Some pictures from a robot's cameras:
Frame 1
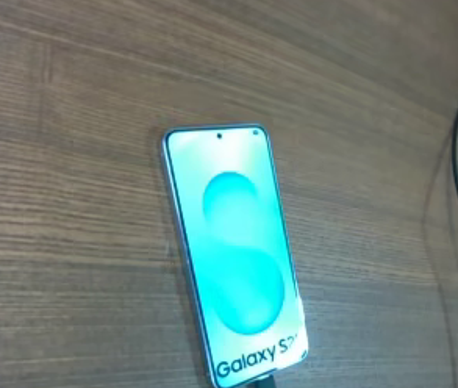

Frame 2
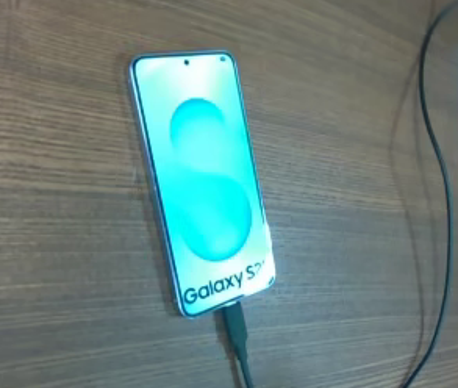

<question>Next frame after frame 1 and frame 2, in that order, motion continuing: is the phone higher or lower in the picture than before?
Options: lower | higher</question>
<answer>higher</answer>
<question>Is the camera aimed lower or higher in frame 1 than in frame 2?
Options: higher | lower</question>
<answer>higher</answer>
